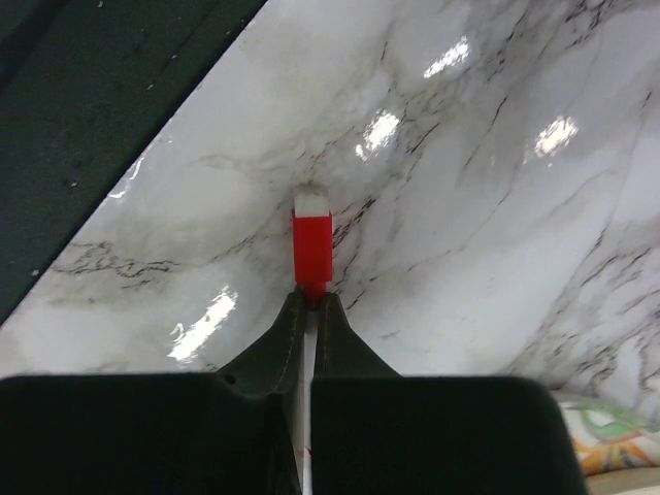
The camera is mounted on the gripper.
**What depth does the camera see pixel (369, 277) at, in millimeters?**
153 mm

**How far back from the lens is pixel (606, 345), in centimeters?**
17.5 cm

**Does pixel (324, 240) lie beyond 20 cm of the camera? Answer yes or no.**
no

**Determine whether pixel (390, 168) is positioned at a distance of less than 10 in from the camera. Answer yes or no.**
yes

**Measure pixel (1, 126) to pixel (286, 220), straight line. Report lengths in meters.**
0.092 m

